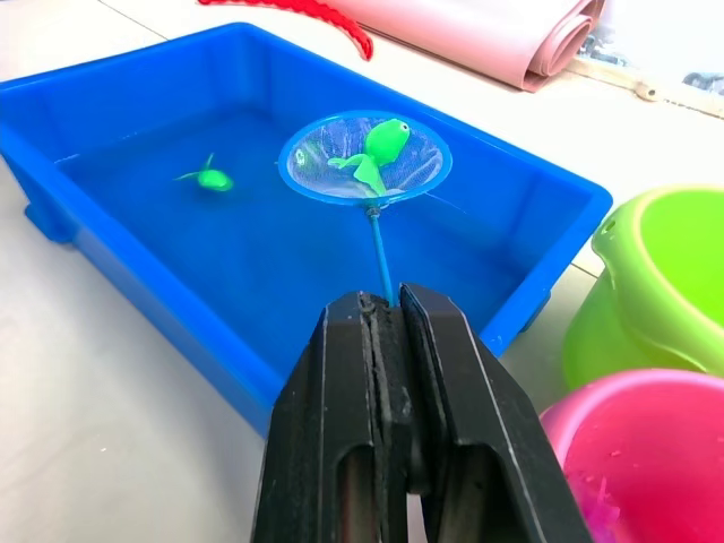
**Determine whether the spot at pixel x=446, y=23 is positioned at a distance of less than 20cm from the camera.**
No

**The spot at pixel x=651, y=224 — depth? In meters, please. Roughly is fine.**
0.19

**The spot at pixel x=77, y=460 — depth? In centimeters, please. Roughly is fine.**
19

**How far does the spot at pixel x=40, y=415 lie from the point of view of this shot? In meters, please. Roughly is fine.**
0.20

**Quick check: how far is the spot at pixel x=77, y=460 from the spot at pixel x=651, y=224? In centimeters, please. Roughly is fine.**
27

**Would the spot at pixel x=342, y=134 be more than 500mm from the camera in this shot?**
No

